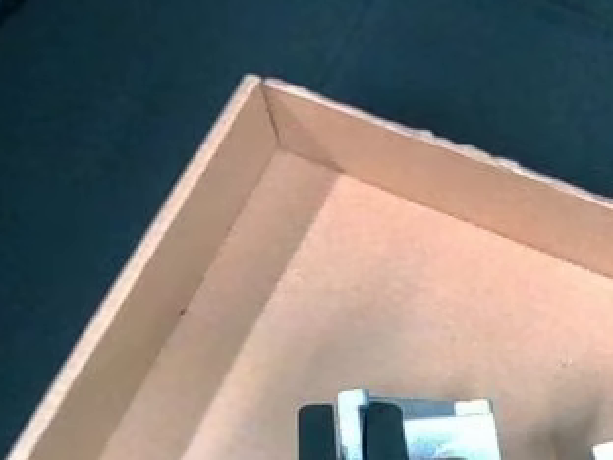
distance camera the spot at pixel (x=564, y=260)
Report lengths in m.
Approximately 0.244 m.

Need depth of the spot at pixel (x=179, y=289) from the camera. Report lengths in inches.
Approximately 9.4 in.

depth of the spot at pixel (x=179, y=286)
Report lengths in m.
Approximately 0.238 m.

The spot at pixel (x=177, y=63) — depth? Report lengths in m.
Approximately 0.289 m.

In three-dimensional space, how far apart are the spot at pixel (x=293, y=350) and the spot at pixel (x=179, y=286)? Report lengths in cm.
Approximately 4.0 cm.

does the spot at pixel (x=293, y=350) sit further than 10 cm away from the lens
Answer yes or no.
Yes.

